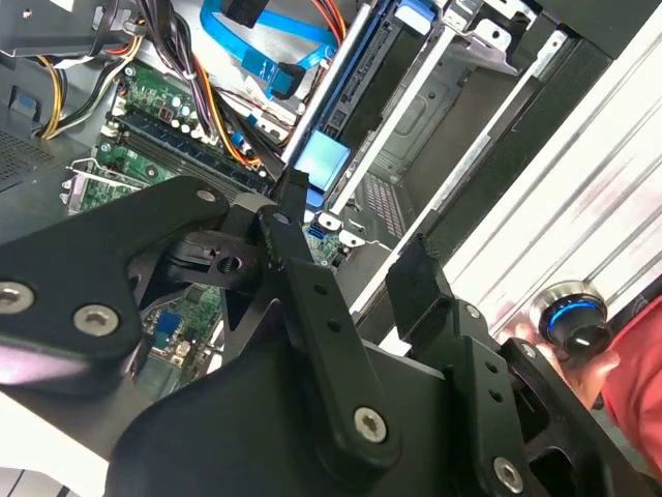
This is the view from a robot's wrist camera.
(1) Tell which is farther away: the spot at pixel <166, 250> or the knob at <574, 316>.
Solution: The knob at <574, 316>.
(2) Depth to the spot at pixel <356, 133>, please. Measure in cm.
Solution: 21.2 centimetres.
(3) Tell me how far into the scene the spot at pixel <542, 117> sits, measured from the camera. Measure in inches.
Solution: 7.3 inches.
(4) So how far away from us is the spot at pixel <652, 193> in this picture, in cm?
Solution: 37.8 centimetres.
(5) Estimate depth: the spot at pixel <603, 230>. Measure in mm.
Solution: 398 millimetres.
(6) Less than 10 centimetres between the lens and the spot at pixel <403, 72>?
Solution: Nope.
